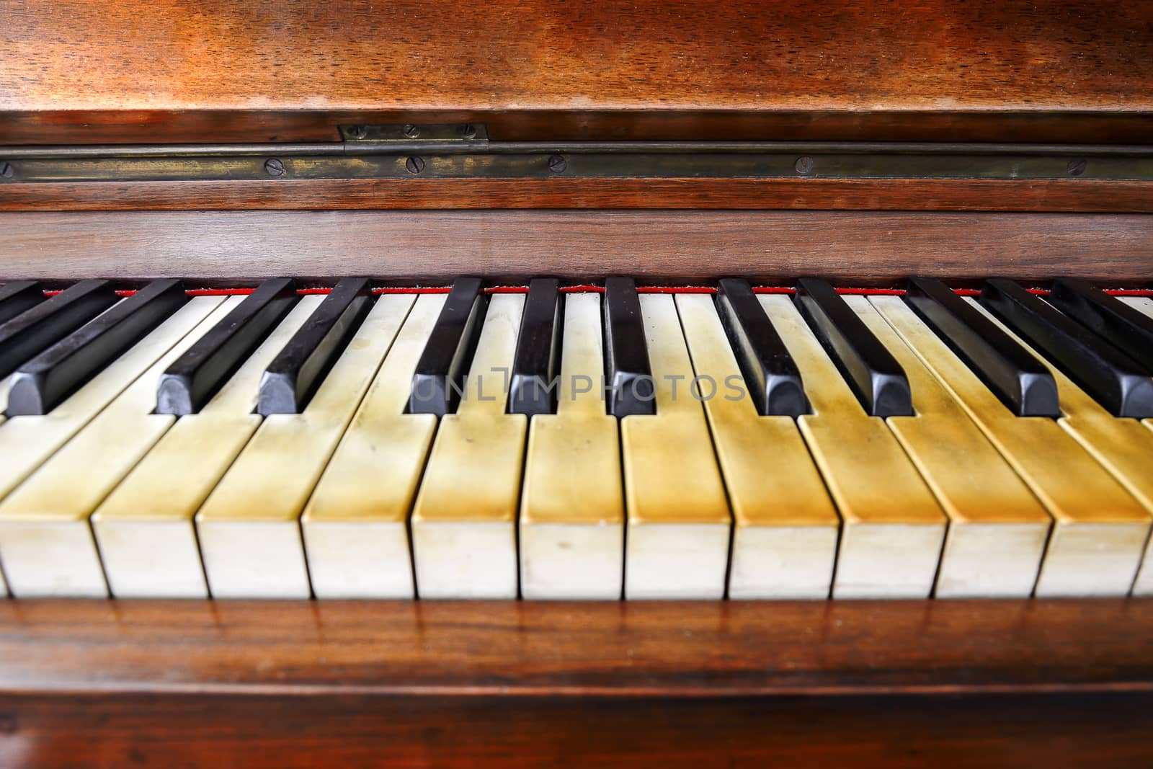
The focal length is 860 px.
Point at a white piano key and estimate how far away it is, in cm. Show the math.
Pixel: (864, 480)
Edge pixels: (785, 298), (914, 597)
Size in pixels = sqrt((914 - 785)^2 + (597 - 298)^2) = 326 px
Actual size: about 8.7 cm
Distance from the camera = focal length * actual size / size in pixels = 860 * 8.7 / 326 = 23.0 cm
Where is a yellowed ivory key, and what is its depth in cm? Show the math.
Pixel: (474, 476)
Edge pixels: (455, 596), (504, 294)
Size in pixels = sqrt((504 - 455)^2 + (596 - 294)^2) = 306 px
Actual size: about 8.1 cm
Distance from the camera = focal length * actual size / size in pixels = 860 * 8.1 / 306 = 22.8 cm
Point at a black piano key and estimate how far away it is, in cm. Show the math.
Pixel: (986, 349)
Edge pixels: (910, 279), (1060, 415)
Size in pixels = sqrt((1060 - 910)^2 + (415 - 279)^2) = 202 px
Actual size: about 6.8 cm
Distance from the camera = focal length * actual size / size in pixels = 860 * 6.8 / 202 = 29.0 cm
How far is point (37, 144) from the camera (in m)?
0.314
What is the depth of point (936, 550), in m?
0.222
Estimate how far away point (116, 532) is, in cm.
22.0
